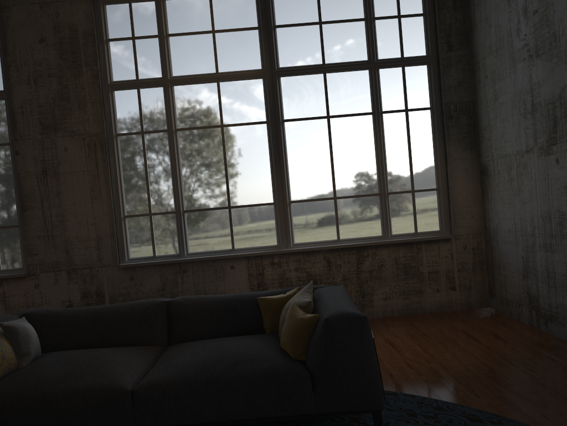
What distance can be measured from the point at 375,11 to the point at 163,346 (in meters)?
4.89

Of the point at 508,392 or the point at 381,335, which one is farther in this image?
the point at 381,335

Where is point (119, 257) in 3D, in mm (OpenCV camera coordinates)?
(-2087, 360, 6260)

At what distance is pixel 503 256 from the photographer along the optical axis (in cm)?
580

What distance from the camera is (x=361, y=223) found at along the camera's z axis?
632 cm

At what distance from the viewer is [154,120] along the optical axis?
622 cm

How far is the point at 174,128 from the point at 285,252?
2100 mm

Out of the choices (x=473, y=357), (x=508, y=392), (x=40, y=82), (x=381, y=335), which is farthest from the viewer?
(x=40, y=82)

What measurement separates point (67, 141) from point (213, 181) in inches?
73.5

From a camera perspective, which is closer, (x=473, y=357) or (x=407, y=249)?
(x=473, y=357)

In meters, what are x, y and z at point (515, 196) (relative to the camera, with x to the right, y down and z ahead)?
(2.55, -0.36, 5.40)

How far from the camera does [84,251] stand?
20.3 feet

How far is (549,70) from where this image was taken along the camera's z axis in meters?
4.55

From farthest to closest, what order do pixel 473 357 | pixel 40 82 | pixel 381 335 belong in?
pixel 40 82 → pixel 381 335 → pixel 473 357

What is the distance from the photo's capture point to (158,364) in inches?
126

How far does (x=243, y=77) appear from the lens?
621 cm

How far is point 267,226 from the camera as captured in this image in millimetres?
6293

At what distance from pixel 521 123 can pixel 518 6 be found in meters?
1.17

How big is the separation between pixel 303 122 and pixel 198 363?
3.94 metres

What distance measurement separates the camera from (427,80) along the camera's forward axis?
6276 mm

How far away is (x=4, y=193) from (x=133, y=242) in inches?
68.2

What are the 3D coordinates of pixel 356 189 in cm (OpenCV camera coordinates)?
(94, -51, 630)

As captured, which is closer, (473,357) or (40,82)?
(473,357)
